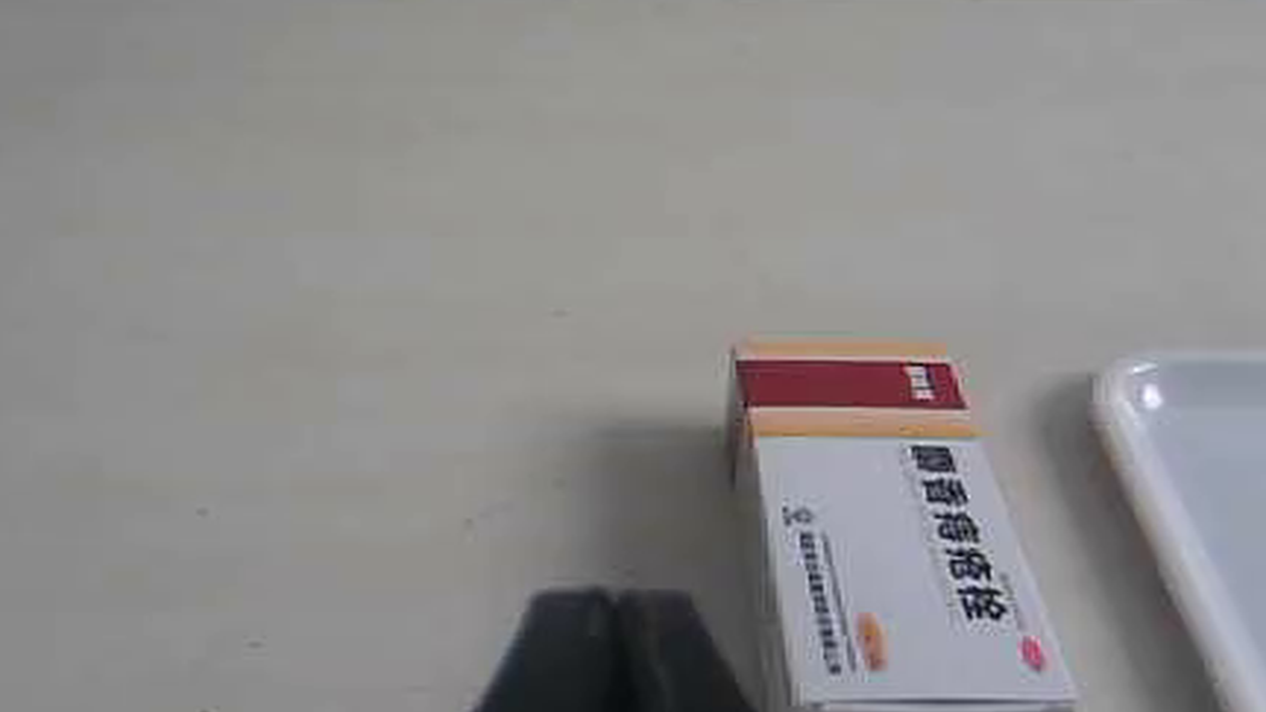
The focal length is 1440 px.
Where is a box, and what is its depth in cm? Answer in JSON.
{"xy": [901, 569], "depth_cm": 32.9}
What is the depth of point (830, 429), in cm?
36.8
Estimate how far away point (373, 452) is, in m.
0.404
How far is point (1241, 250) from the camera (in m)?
0.502
